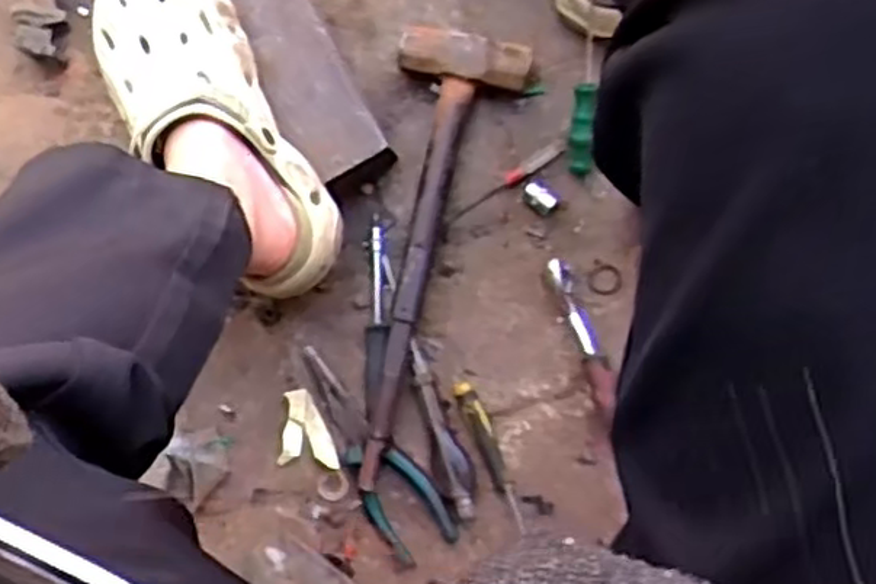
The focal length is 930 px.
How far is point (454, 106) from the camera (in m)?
0.701
